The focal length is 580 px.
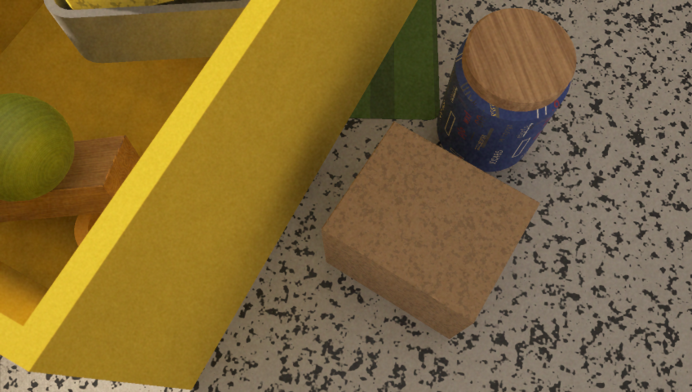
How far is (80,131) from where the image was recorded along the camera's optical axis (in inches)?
18.48

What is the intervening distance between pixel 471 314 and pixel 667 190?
0.226 metres

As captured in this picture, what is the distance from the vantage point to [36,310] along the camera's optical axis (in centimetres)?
20.5

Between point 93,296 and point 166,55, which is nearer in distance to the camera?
point 93,296

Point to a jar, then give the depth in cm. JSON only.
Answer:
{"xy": [505, 87], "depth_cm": 35.8}

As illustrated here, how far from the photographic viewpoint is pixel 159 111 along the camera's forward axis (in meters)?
0.475

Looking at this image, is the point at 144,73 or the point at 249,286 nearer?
the point at 249,286

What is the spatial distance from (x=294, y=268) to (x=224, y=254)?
0.105 m

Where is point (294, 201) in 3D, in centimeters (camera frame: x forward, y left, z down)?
(43.4, 3.8, 0.4)

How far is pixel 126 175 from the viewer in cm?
41.7

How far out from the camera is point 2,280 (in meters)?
0.312

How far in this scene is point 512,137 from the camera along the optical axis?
396 millimetres

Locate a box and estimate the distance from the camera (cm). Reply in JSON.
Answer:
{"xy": [426, 230], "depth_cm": 35.4}

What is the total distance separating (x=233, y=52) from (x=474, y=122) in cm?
20.2

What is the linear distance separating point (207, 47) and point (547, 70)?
0.206m

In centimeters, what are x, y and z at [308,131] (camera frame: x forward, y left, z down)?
(38.4, 2.4, -4.2)

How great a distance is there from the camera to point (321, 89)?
36.7 cm

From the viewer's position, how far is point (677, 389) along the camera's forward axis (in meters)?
0.405

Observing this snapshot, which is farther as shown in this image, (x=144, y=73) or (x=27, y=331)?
(x=144, y=73)
